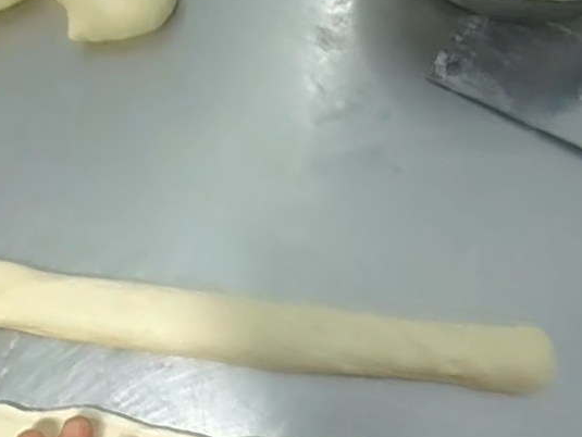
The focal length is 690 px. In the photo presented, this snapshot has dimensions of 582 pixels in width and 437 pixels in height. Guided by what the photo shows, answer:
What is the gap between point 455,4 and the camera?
17.18 inches

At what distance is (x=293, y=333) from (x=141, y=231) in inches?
4.69

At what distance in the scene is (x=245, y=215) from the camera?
419mm

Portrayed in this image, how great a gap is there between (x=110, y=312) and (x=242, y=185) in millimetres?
108

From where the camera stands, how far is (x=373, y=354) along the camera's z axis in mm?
353

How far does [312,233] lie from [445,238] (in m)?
0.079

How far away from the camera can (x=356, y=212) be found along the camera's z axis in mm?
413

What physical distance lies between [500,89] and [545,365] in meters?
0.168

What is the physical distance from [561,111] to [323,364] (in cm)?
20.6

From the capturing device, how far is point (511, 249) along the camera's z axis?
1.328 feet

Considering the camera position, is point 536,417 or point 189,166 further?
point 189,166

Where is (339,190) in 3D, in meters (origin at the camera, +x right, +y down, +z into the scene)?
(0.030, -0.016, 0.417)

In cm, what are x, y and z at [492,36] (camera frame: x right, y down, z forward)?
(12.4, -11.2, 42.8)

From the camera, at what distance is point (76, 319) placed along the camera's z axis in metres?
0.380

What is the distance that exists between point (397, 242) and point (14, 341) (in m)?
0.225

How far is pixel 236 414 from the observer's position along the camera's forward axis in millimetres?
370

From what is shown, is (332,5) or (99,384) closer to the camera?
(99,384)

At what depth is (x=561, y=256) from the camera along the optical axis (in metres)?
0.400

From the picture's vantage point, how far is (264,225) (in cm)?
41.6

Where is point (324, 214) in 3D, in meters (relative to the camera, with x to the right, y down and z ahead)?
(0.020, -0.002, 0.415)

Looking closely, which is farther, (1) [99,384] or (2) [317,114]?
(2) [317,114]
